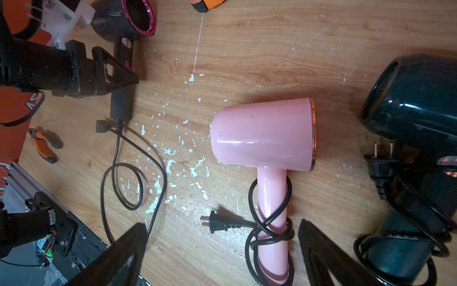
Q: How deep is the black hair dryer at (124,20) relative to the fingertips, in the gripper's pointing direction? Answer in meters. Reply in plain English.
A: 0.292 meters forward.
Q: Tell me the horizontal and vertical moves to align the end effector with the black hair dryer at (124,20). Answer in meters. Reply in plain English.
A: Move 0.186 meters left and 0.139 meters up.
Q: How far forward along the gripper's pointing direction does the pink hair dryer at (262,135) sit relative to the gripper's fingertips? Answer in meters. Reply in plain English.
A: Approximately 0.088 meters.
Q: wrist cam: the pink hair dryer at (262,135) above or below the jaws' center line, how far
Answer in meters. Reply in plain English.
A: Offset is 0.017 meters up.
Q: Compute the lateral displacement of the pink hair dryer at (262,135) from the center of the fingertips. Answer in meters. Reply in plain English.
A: Around 0.039 meters right.
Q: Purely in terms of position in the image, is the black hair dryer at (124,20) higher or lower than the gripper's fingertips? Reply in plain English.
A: The black hair dryer at (124,20) is higher in the image.
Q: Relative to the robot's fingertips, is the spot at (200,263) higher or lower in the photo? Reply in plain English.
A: The spot at (200,263) is lower in the photo.
